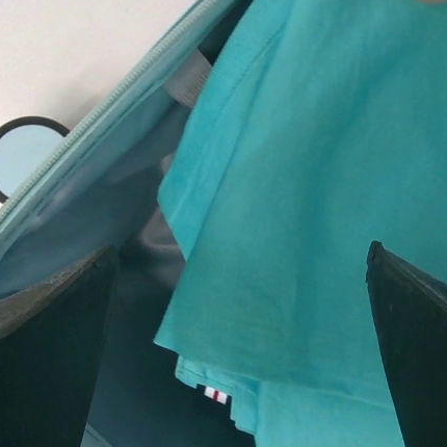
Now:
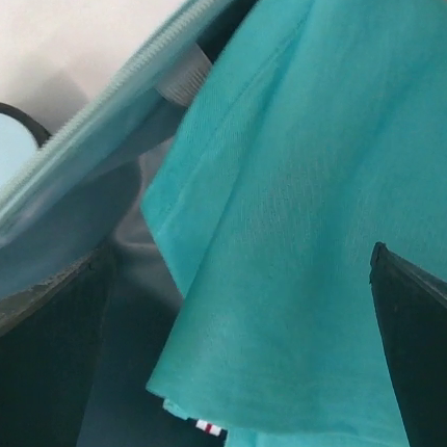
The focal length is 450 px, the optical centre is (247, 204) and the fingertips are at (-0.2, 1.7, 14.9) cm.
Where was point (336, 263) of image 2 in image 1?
[326, 234]
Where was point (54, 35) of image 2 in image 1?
[91, 64]
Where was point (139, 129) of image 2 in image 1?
[156, 128]
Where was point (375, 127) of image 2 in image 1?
[356, 112]
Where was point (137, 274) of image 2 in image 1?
[159, 273]
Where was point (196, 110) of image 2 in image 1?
[199, 107]
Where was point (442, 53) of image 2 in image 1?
[417, 46]
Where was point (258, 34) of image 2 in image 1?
[247, 36]
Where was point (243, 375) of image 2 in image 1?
[236, 324]
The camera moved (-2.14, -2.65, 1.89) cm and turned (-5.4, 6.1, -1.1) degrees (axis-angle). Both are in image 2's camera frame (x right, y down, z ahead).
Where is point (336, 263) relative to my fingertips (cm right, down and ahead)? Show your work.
Match in image 1: (326, 234)
Lens distortion: small
Without the rotation = (326, 234) rotated by (5.4, -6.1, 1.1) degrees = (277, 192)
Parallax in y = 192 − 263 = -71 px
Pixels from centre = 192 − 204 = -12 px
Depth = (focal length × move down − pixels from centre × move ahead) / parallax = (450 × (-2.65) − (-12) × 1.89) / (-71) = (-1192.5 − (-22.68)) / (-71) = -1169.82 / (-71) = 16.5 cm
Right of the camera = (x − centre x) × depth / focal length = (336 − 247) × 16.5 / 450 = 3.3 cm
Down from the camera = (y − centre y) × depth / focal length = (263 − 204) × 16.5 / 450 = 2.2 cm
Offset = (right, down, depth) − fingertips = (3.3, 2.2, 16.5) − (-0.2, 1.7, 14.9) = (3.5, 0.5, 1.6) cm
Between the fingers? maybe
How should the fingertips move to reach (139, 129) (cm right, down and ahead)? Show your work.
Match in image 1: (156, 128)
Lens distortion: small
Without the rotation = (156, 128) rotated by (5.4, -6.1, 1.1) degrees = (104, 78)
Parallax in y = 78 − 129 = -51 px
Pixels from centre = 78 − 204 = -126 px
Depth = (focal length × move down − pixels from centre × move ahead) / parallax = (450 × (-2.65) − (-126) × 1.89) / (-51) = (-1192.5 − (-238.14)) / (-51) = -954.36 / (-51) = 18.7 cm
Right of the camera = (x − centre x) × depth / focal length = (139 − 247) × 18.7 / 450 = -4.5 cm
Down from the camera = (y − centre y) × depth / focal length = (129 − 204) × 18.7 / 450 = -3.1 cm
Offset = (right, down, depth) − fingertips = (-4.5, -3.1, 18.7) − (-0.2, 1.7, 14.9) = (-4.3, -4.8, 3.8) cm
Between the fingers? no
